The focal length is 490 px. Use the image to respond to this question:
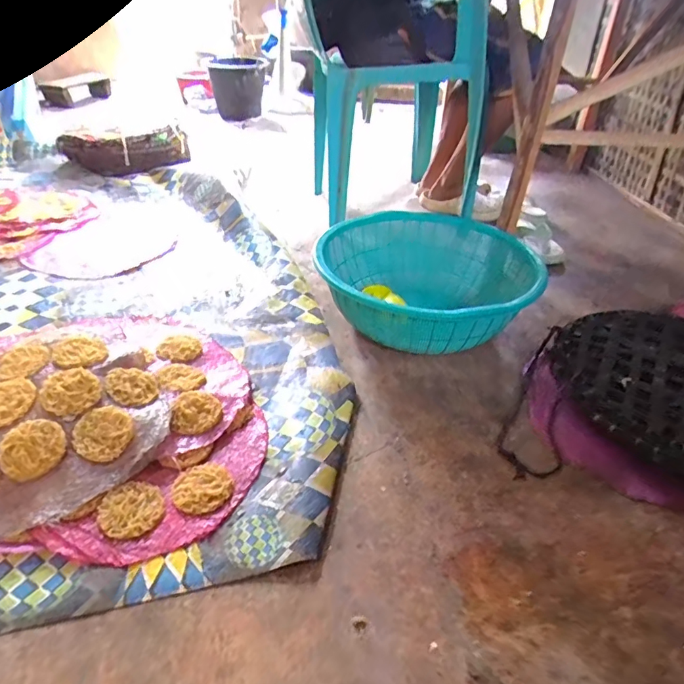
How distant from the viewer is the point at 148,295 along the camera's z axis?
3.393ft

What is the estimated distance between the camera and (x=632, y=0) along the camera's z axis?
1.34 m

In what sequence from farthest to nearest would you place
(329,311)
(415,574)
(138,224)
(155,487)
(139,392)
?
(138,224) → (329,311) → (139,392) → (155,487) → (415,574)

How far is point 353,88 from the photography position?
1.15m

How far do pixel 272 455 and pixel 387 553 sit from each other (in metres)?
0.21

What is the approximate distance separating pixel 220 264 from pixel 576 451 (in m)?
0.84

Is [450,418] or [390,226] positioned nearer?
[450,418]

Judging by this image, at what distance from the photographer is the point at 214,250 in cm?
121.2

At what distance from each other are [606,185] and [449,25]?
89.0cm

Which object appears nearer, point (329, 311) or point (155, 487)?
point (155, 487)

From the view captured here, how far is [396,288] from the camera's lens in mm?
1149

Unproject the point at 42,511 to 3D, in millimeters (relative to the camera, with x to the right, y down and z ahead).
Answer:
(-355, 201, 579)

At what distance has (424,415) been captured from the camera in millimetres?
781

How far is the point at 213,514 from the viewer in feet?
2.00

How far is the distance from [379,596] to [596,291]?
2.816 feet

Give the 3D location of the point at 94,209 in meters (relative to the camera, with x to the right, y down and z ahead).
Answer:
(-0.708, -0.379, 1.401)

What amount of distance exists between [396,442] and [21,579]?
1.584ft

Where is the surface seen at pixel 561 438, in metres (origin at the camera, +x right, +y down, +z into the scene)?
(0.338, 0.149, 0.754)

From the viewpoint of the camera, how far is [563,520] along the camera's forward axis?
641mm

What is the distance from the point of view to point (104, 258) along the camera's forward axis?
115.4cm

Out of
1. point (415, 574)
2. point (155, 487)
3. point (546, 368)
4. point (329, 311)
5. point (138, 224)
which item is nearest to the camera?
point (415, 574)

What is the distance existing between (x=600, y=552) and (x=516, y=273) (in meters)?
0.60
